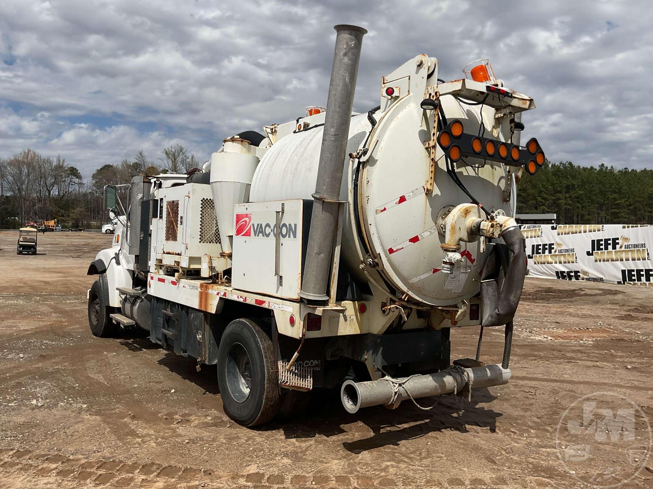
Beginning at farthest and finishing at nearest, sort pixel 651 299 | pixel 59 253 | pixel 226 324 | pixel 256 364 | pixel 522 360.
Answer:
pixel 59 253 → pixel 651 299 → pixel 522 360 → pixel 226 324 → pixel 256 364

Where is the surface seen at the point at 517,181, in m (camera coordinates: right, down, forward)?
(1.88, -0.62, 5.02)

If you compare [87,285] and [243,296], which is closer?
[243,296]

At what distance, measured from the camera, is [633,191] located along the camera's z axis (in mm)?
60344

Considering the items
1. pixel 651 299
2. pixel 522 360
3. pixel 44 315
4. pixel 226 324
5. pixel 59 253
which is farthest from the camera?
pixel 59 253

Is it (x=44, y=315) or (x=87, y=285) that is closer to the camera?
(x=44, y=315)

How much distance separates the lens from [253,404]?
15.7ft

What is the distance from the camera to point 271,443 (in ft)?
15.2

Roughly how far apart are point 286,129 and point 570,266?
18.3 metres

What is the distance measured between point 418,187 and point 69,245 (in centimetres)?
4170

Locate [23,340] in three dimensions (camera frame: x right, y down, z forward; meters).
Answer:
(-5.26, 1.67, 8.85)

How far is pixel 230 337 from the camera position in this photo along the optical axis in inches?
203

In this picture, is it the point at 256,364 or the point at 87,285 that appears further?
the point at 87,285

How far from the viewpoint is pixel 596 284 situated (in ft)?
63.2

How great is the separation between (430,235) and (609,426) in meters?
3.05

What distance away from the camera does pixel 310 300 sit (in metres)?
4.18

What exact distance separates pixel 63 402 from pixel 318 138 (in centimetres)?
408

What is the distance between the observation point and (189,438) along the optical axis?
15.6ft

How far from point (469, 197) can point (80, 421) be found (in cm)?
438

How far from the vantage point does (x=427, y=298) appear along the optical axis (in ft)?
14.8

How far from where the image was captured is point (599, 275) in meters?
19.9

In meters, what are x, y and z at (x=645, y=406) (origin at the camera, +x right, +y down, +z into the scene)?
(3.78, 1.91, 6.03)

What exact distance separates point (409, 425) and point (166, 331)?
10.7 feet
